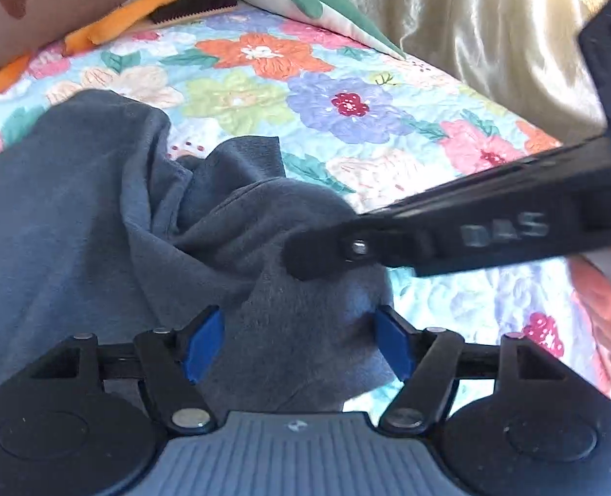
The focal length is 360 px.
From where the camera stands, is the blue-grey garment seen at (x=47, y=239) or the spot at pixel (x=44, y=304) closer? Use a full sentence. Of the blue-grey garment seen at (x=47, y=239) and the spot at pixel (x=44, y=304), the one in front from the camera's view is the spot at pixel (x=44, y=304).
I want the one farther from the camera, the spot at pixel (x=355, y=255) or the floral bed quilt seen at (x=339, y=121). Use a full sentence. Of the spot at pixel (x=355, y=255) and the floral bed quilt seen at (x=339, y=121), the one sitting further away is the floral bed quilt seen at (x=339, y=121).
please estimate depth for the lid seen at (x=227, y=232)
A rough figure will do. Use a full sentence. This photo doesn't show any lid.
